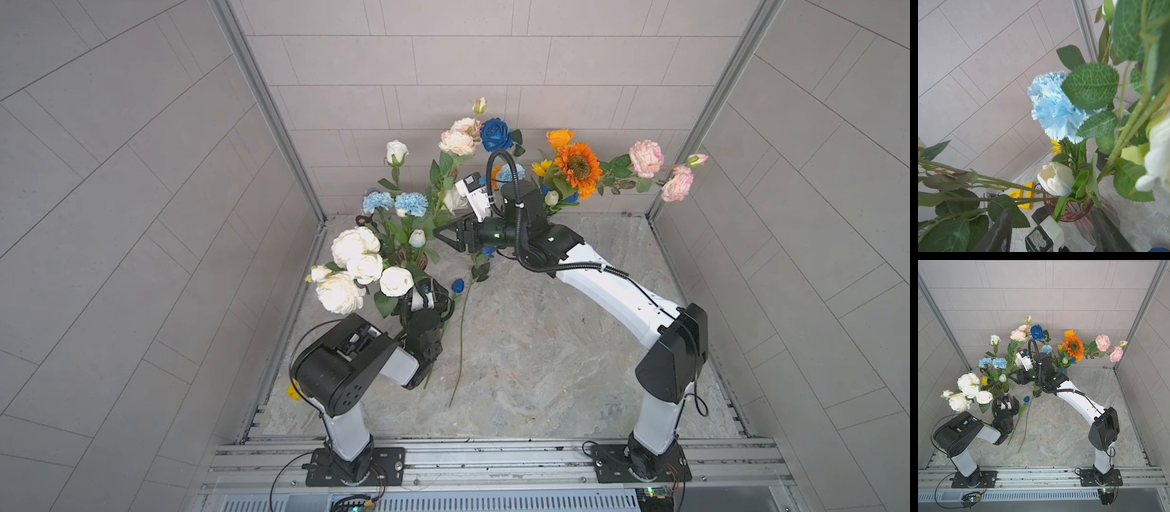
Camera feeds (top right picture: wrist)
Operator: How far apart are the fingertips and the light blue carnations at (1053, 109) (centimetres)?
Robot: About 7.3 cm.
